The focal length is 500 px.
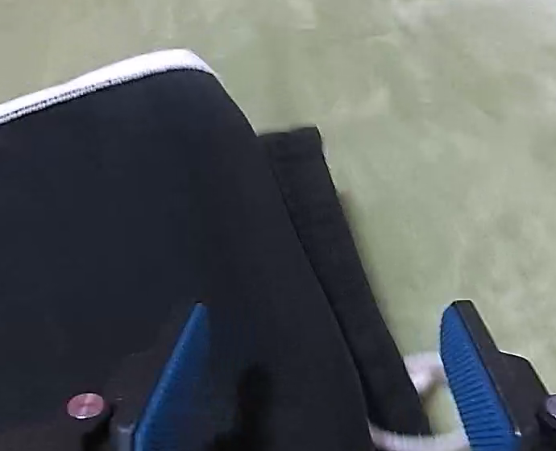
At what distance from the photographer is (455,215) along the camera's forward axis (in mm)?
244

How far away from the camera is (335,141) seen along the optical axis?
29.7 cm

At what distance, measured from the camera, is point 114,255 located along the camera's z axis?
0.704 ft

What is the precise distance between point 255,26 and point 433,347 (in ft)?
1.06

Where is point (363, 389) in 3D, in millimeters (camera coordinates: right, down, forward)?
(29, 58, 168)

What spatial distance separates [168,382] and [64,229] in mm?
167

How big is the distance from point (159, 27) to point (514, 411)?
47.5cm

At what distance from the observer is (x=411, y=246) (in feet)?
0.78

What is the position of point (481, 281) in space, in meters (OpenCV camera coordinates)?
(0.094, 0.027, 0.218)

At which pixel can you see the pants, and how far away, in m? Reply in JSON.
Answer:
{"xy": [72, 246], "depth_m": 0.224}

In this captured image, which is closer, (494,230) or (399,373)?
(399,373)

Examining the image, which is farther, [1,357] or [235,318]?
[1,357]

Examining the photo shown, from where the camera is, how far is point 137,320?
197 mm

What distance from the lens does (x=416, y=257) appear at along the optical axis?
0.23 m

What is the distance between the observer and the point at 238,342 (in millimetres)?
174

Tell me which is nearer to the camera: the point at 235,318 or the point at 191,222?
the point at 235,318

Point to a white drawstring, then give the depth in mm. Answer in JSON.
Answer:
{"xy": [419, 447], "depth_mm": 167}

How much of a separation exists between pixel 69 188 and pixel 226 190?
94 millimetres

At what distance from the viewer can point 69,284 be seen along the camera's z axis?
8.44 inches
